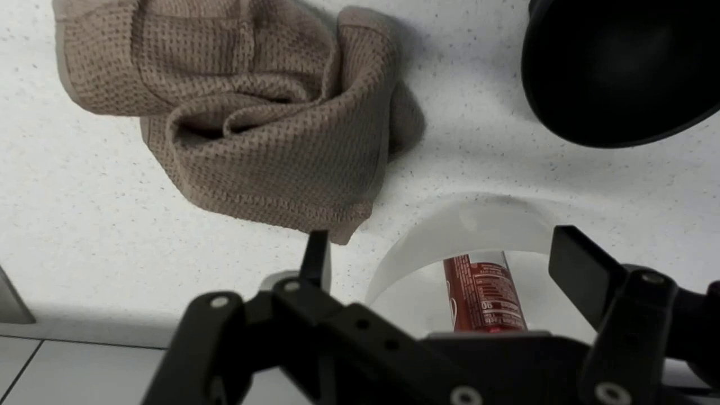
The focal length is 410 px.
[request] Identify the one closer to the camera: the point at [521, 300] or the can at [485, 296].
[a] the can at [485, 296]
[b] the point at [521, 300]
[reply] [a]
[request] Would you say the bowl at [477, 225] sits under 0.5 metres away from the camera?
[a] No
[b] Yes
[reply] [b]
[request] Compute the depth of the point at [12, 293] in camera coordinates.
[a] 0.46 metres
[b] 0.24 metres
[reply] [a]
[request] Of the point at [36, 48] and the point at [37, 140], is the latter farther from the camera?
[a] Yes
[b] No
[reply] [a]
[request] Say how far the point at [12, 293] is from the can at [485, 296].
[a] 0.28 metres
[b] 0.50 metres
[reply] [b]
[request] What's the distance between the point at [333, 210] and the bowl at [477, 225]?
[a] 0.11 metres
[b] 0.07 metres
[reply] [a]
